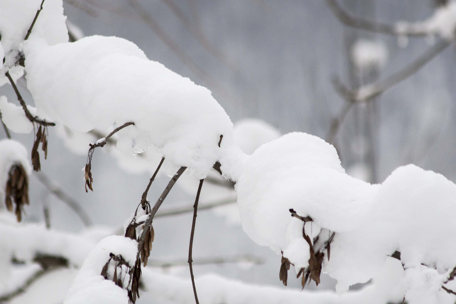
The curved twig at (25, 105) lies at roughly 510 mm from the camera.
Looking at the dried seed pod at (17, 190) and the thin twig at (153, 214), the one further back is the dried seed pod.
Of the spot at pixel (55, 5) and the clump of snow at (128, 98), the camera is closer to the clump of snow at (128, 98).
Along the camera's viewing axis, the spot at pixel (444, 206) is 403 mm out.
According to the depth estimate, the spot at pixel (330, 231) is 411 mm from the camera.
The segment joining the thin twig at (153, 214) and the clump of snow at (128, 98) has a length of 149 mm.
